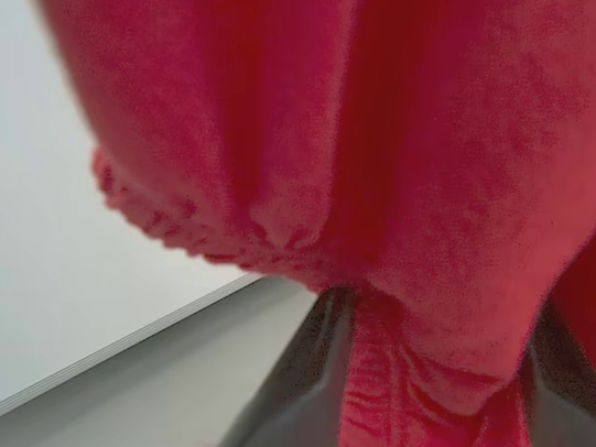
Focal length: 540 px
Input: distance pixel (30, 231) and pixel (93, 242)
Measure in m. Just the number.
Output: 0.060
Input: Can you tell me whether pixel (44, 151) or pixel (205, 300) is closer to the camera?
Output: pixel (44, 151)
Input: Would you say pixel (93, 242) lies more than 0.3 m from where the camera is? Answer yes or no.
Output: yes
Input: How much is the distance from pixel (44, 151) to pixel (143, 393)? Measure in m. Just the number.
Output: 0.326
